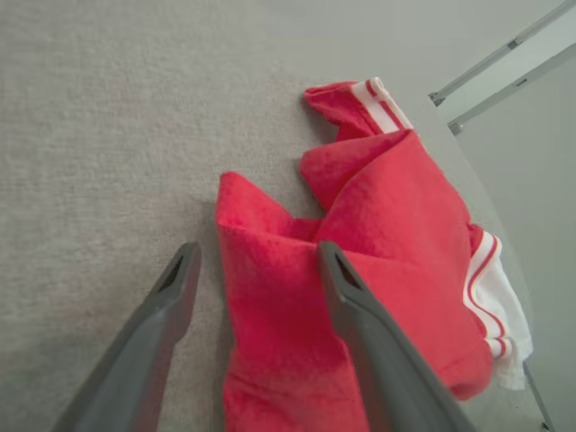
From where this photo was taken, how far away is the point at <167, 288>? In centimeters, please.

8.2

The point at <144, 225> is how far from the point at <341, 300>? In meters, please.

0.091

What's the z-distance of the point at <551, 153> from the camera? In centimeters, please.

92.5

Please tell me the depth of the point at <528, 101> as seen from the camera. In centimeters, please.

96.8

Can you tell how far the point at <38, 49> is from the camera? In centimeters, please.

12.9

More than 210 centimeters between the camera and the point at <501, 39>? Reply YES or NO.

NO

